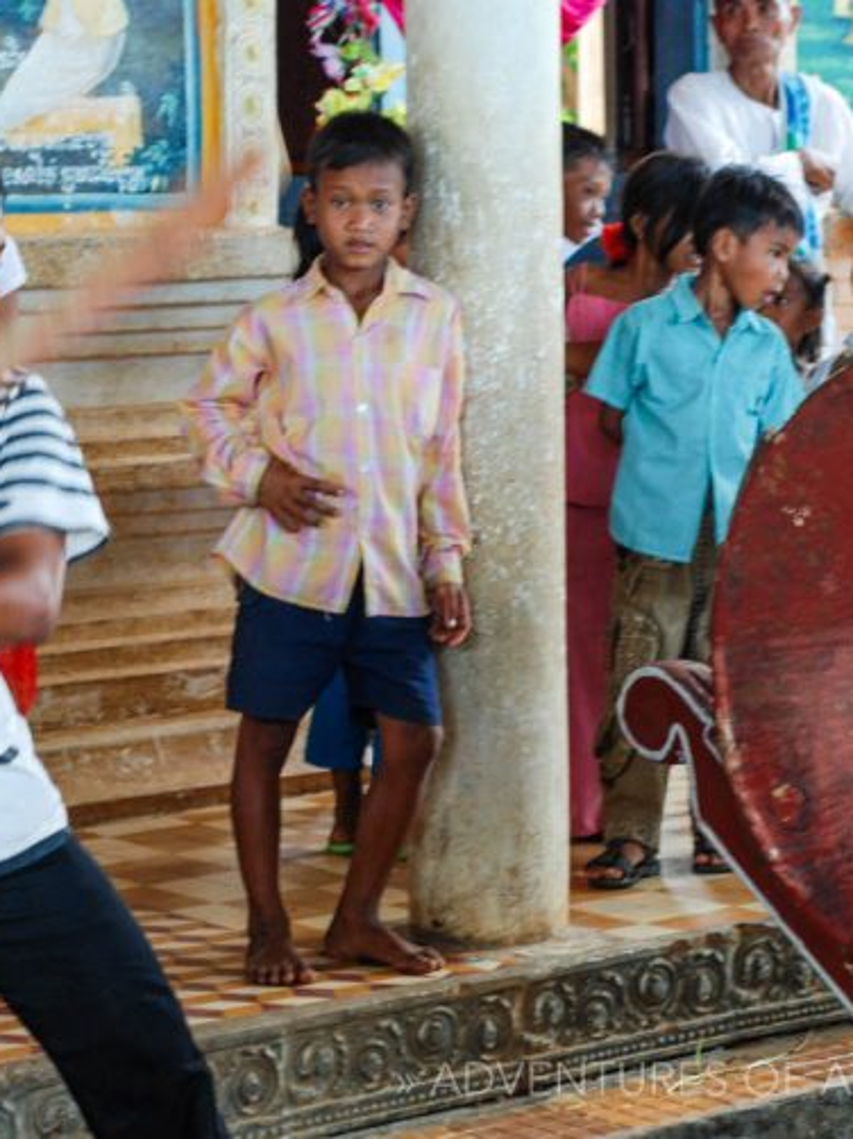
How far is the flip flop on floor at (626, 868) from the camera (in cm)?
990.0
